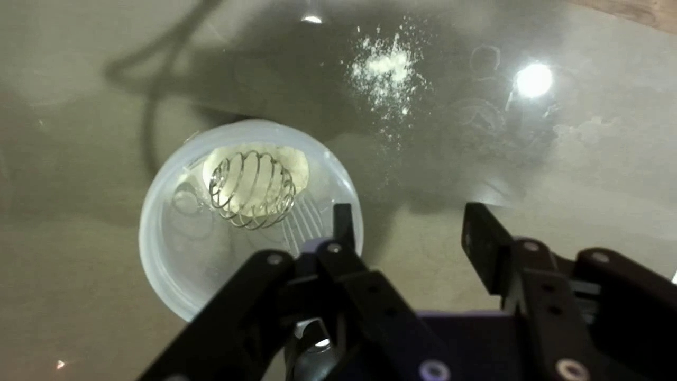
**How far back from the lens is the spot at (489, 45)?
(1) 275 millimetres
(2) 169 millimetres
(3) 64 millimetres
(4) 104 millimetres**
1

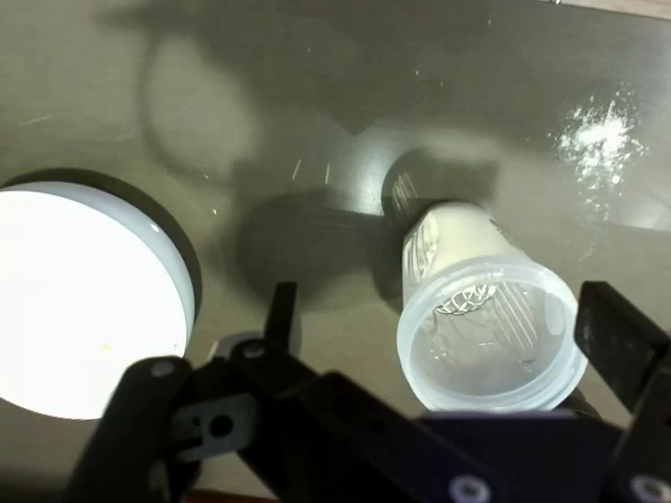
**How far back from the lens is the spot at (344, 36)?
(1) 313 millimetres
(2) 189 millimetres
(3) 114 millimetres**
1

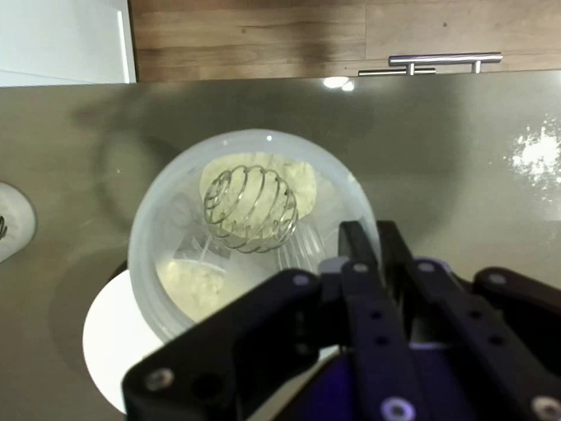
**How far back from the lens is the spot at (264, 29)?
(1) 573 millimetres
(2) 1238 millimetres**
2

